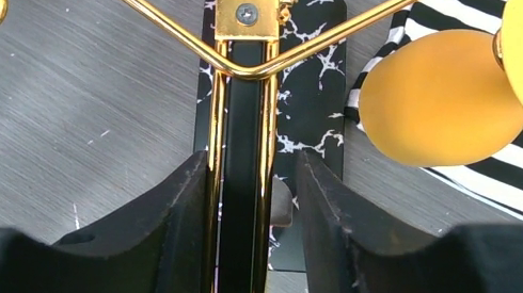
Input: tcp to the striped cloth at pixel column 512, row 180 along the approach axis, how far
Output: about 4.5 in
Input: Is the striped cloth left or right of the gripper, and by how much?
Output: 9.4 in to the right
